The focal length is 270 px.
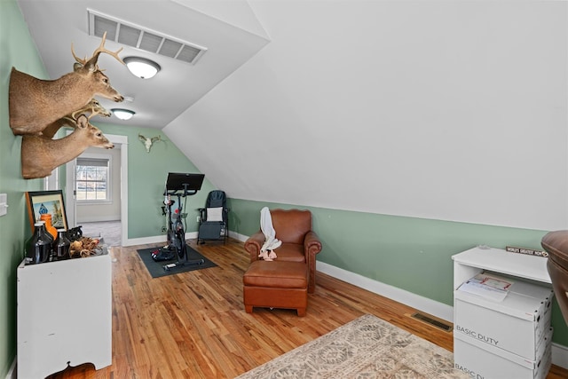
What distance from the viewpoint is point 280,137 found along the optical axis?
3.30m

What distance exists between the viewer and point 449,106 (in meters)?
1.91

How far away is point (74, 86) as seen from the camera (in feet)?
6.05

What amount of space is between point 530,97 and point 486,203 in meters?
0.99

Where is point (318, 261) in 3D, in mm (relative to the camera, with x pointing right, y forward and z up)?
(518, 4043, -1089)

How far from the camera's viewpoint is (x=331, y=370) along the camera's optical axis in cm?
190

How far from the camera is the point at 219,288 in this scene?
3.37m

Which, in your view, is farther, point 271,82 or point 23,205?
point 271,82

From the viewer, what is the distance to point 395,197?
2.90 meters

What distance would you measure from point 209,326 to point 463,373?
2059mm

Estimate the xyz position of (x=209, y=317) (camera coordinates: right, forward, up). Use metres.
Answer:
(-0.74, 2.67, -1.28)

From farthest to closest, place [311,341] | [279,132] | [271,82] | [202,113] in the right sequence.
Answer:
[202,113] > [279,132] > [271,82] > [311,341]

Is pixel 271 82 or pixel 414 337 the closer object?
pixel 414 337

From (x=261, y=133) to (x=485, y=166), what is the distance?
242 cm

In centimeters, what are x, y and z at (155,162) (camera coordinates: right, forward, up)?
(-279, 580, 58)

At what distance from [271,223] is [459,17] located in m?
2.81

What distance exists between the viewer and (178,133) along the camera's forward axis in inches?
211

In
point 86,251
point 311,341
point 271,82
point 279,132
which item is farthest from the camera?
point 279,132

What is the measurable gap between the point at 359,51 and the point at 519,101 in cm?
106

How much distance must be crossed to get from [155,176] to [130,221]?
3.50 feet

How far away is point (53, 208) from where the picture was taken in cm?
235

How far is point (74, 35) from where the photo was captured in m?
2.26
